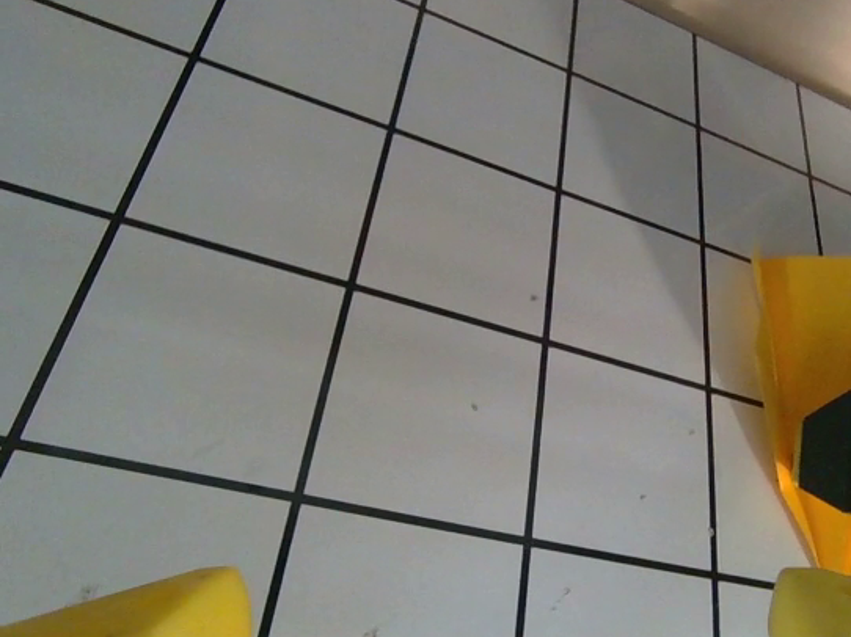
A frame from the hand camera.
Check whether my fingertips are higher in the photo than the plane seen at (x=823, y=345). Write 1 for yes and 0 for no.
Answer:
0.
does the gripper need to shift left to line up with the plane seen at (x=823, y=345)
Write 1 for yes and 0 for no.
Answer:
0
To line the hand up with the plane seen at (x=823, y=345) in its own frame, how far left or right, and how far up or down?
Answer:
Move the gripper 18.5 cm right and 7.3 cm down.
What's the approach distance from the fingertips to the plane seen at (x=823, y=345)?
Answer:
Still 25.9 cm.
